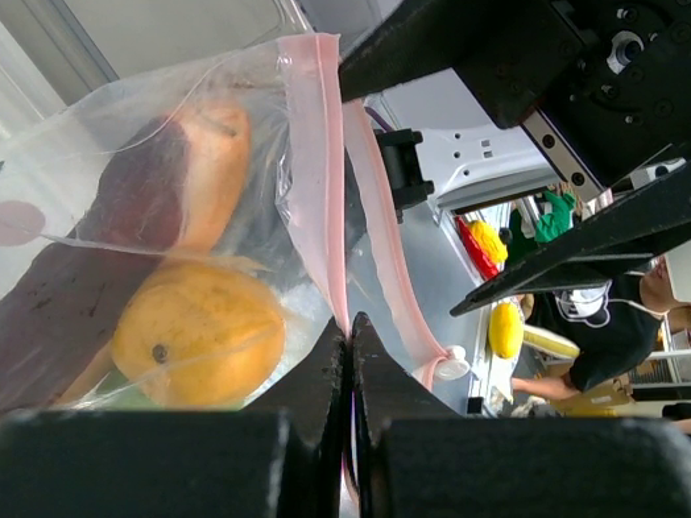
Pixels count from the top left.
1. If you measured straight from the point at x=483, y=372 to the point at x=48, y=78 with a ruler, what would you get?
30.8 inches
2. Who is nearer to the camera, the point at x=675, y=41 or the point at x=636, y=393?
The point at x=675, y=41
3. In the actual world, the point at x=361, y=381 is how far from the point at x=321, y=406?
0.5 inches
